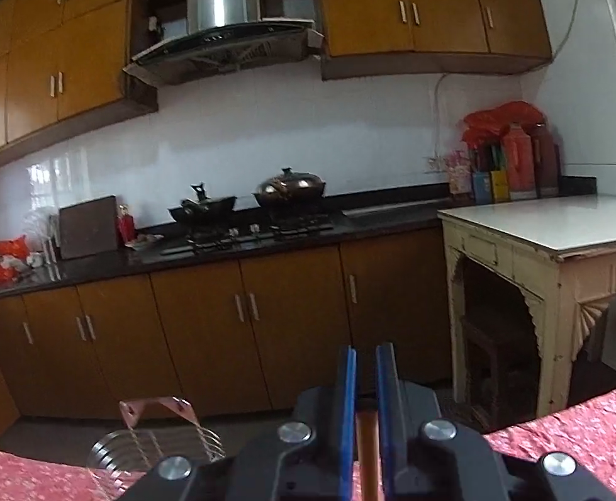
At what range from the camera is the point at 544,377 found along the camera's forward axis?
67.6cm

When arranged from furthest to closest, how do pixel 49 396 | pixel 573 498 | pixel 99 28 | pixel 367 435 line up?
pixel 49 396 → pixel 99 28 → pixel 367 435 → pixel 573 498

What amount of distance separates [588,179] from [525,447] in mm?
1488

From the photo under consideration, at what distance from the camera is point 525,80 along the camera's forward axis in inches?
67.99

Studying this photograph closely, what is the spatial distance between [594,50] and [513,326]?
1.221 m

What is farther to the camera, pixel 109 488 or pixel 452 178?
pixel 452 178

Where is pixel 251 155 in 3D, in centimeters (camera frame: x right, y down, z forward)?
(-28.8, -47.1, 187.6)

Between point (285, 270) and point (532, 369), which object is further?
point (285, 270)

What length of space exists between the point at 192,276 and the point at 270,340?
0.381 meters

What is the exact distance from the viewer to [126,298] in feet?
4.663

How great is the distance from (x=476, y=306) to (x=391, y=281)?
0.327m

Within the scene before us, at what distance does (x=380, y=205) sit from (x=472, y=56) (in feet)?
2.847

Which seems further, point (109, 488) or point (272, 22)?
point (272, 22)

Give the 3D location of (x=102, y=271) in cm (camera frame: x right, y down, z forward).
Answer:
(-85.9, 7.9, 144.9)

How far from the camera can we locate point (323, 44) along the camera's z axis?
1.515 metres

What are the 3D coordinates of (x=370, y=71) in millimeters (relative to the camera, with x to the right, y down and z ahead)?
(275, -863, 1705)

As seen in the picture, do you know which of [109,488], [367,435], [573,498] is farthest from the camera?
[109,488]

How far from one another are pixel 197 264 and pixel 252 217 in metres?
0.434

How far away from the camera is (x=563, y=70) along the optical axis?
1372mm

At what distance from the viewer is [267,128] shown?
1.854 meters

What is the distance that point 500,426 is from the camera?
1.069m

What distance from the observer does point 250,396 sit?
4.947 ft

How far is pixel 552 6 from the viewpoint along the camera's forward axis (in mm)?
1288
